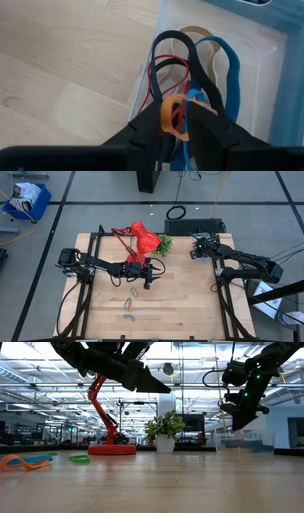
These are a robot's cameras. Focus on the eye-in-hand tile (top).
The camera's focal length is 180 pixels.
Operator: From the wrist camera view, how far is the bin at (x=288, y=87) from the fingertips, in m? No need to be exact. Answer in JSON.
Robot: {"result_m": 0.16}
